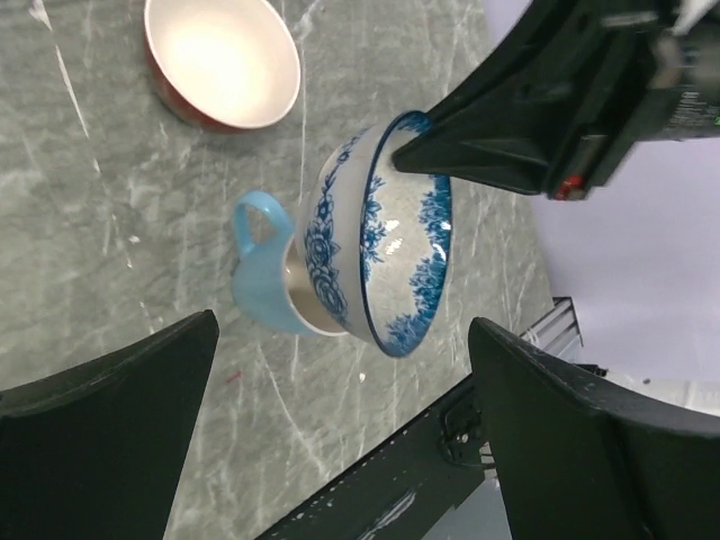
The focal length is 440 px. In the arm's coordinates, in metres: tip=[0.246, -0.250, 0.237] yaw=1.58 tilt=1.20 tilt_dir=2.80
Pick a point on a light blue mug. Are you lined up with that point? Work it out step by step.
Light blue mug: pixel (273, 291)
Spot straight below the gripper: (143, 338)
Gap right in the picture ~ 0.052 m
Gap up in the picture ~ 0.031 m
Picture right, in the arm's axes = (cos(yaw), sin(yaw)) = (cos(1.58), sin(1.58)) = (-0.009, 1.000)
Picture up, in the arm's axes = (-sin(yaw), cos(yaw)) = (-1.000, -0.009)
Move = gap right * picture right + gap up * picture up = 0.052 * (-0.009, 1.000) + 0.031 * (-1.000, -0.009) = (-0.031, 0.052) m
New position = tip + move = (0.246, -0.250) + (-0.031, 0.052) = (0.215, -0.198) m
Distance to move = sqrt((-0.031)**2 + 0.052**2) = 0.061 m
Lined up (within 0.02 m)? 0.061 >= 0.02, so no
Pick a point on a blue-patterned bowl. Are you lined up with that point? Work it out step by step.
Blue-patterned bowl: pixel (376, 222)
Spot straight below the gripper: (143, 338)
Gap right in the picture ~ 0.077 m
Gap up in the picture ~ 0.067 m
Picture right, in the arm's axes = (cos(yaw), sin(yaw)) = (cos(1.58), sin(1.58)) = (-0.009, 1.000)
Picture up, in the arm's axes = (-sin(yaw), cos(yaw)) = (-1.000, -0.009)
Move = gap right * picture right + gap up * picture up = 0.077 * (-0.009, 1.000) + 0.067 * (-1.000, -0.009) = (-0.068, 0.076) m
New position = tip + move = (0.246, -0.250) + (-0.068, 0.076) = (0.178, -0.174) m
Distance to move = sqrt((-0.068)**2 + 0.076**2) = 0.102 m
Lined up (within 0.02 m)? 0.102 >= 0.02, so no
